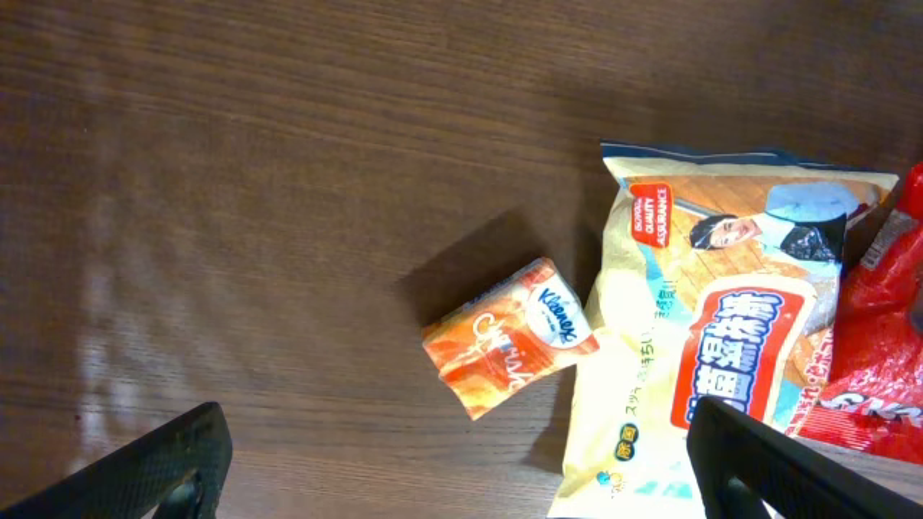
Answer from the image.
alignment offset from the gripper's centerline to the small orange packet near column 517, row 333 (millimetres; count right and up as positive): (27, -59)
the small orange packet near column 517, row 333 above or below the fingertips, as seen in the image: above
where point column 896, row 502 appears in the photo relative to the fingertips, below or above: below
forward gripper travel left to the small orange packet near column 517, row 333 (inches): 4.6
